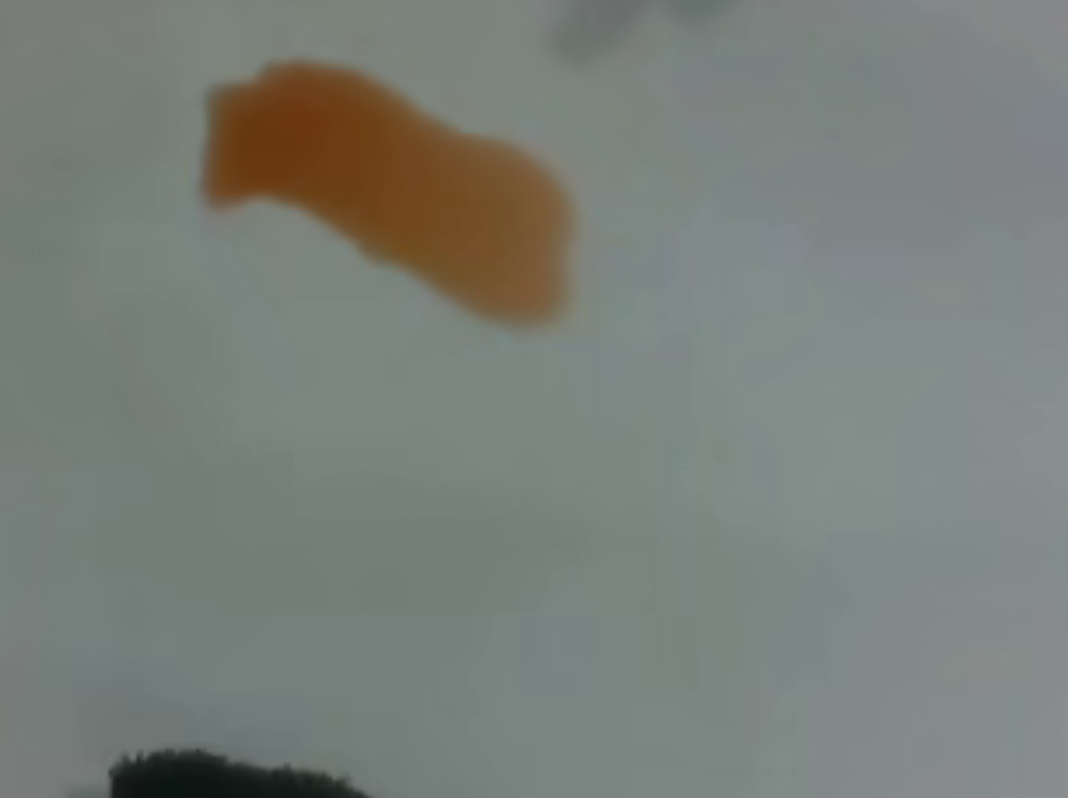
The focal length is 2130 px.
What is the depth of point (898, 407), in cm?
33.3
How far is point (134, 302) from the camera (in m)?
0.307
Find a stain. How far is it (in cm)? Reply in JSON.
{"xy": [446, 204], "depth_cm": 33.1}
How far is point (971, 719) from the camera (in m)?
0.306
